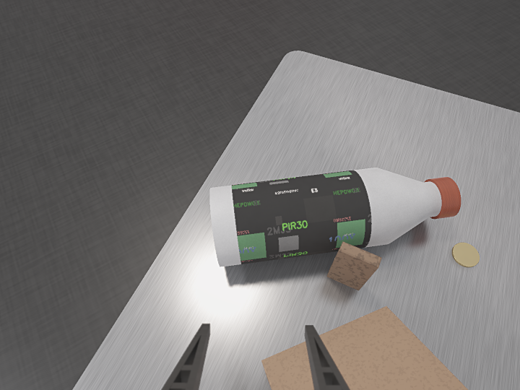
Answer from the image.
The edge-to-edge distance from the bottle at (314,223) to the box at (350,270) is 0.2 in.
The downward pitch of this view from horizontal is 60 deg.
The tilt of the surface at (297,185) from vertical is 68 deg.
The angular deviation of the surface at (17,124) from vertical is 90 deg.
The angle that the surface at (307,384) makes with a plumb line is 53 deg.
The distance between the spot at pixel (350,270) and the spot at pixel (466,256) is 4.0 in.
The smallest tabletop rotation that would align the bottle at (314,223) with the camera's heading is 84 deg.
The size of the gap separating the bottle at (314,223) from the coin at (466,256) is 1.0 in.
